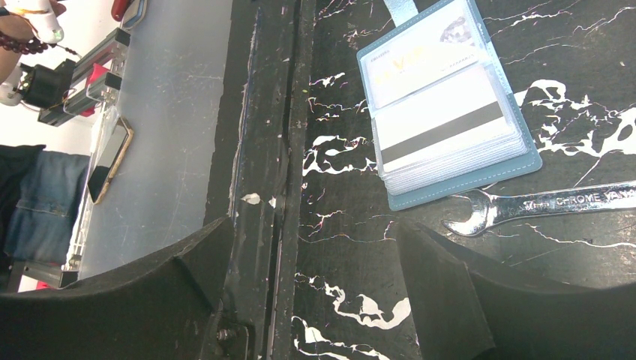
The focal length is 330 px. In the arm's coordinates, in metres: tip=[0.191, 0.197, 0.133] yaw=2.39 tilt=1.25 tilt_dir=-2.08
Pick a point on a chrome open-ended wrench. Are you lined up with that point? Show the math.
Chrome open-ended wrench: pixel (613, 196)
Going straight down, the gripper lands at: (409, 246)
Gap right in the image ≈ 0.122 m
Gap up in the image ≈ 0.018 m
Image right, in the arm's axes = (cos(yaw), sin(yaw)) = (cos(2.39), sin(2.39)) = (-0.731, 0.683)
Image up, in the arm's axes = (-sin(yaw), cos(yaw)) = (-0.683, -0.731)
Move = gap right · image right + gap up · image up = 0.122 · (-0.731, 0.683) + 0.018 · (-0.683, -0.731) = (-0.101, 0.070) m
Goal = tip + move = (0.191, 0.197) + (-0.101, 0.070) = (0.090, 0.267) m
Distance to move = √((-0.101)² + 0.070²) = 0.123 m
Lined up (within 0.02 m)? 0.123 ≥ 0.02, so no
